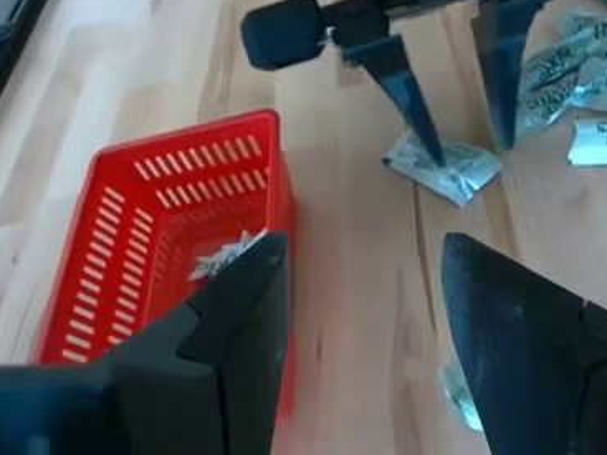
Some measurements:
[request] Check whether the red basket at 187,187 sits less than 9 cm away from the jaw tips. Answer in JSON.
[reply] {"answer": false}
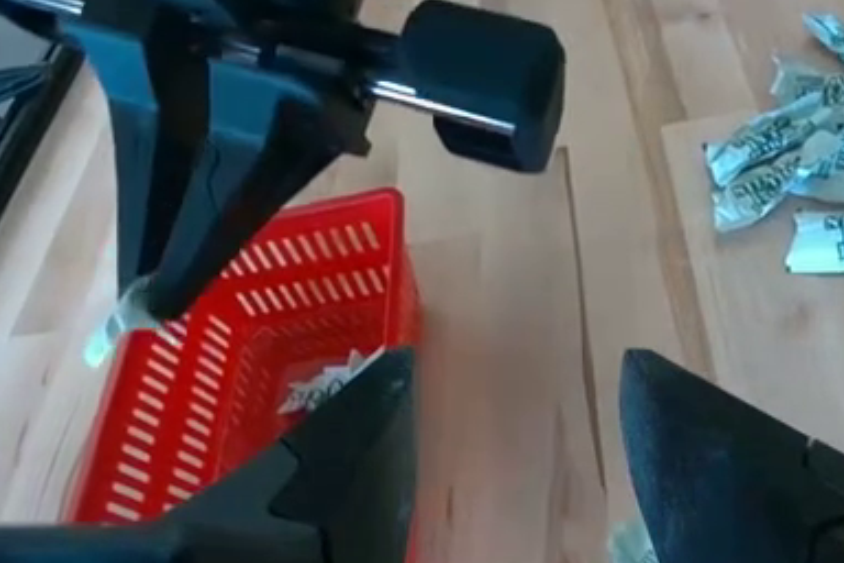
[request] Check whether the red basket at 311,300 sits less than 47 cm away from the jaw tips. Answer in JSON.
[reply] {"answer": true}
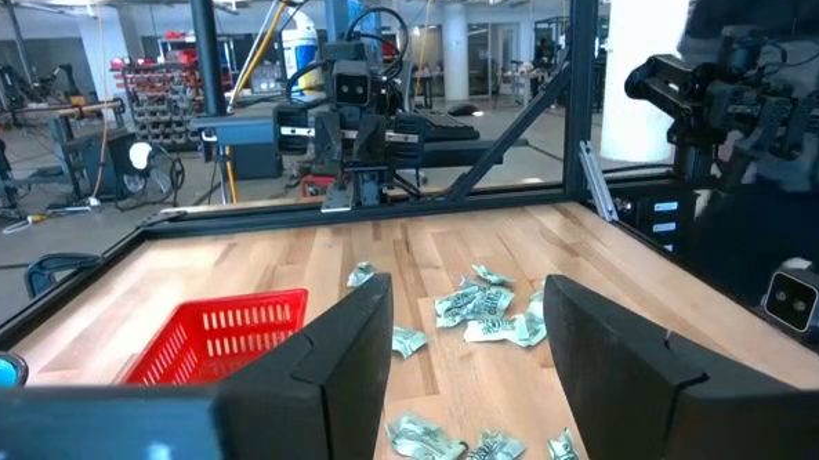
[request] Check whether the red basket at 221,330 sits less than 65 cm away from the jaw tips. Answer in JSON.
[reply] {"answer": true}
